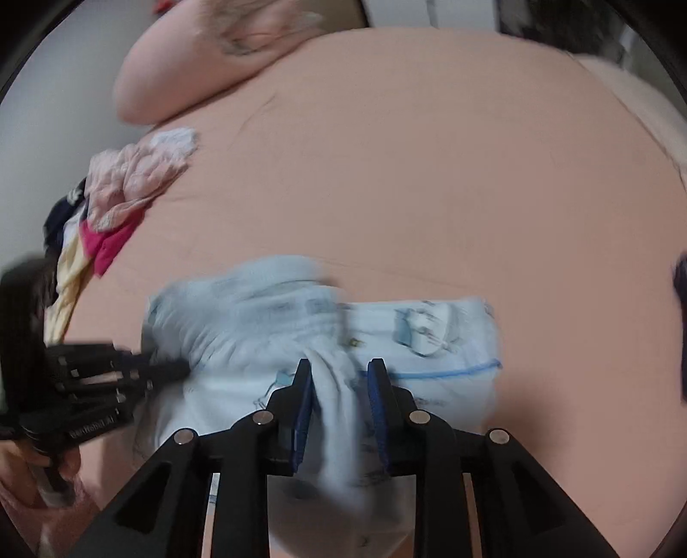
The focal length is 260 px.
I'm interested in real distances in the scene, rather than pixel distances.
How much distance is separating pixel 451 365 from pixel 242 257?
0.193 meters

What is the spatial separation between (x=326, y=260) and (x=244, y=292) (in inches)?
2.68

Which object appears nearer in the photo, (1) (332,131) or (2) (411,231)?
(2) (411,231)

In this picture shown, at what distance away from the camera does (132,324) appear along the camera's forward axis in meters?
0.235

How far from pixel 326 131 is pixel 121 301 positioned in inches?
13.81

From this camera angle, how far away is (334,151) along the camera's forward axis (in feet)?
0.885

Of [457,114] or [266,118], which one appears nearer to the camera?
[457,114]

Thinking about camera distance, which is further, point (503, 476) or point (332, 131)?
point (332, 131)

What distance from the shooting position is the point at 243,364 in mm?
168

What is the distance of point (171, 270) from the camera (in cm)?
25.3

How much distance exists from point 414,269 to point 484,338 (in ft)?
0.227

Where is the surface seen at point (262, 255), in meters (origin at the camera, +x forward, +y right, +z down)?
(0.222, -0.068, -0.034)

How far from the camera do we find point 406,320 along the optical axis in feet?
0.549

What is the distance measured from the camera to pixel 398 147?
0.250 meters

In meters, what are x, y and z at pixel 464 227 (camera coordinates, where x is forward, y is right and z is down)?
(0.190, 0.098, -0.054)

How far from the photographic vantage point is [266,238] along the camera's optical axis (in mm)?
232

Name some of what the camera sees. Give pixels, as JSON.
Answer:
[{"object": "pink pillow", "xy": [214, 56]}]

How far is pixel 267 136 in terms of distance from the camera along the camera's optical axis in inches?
13.10
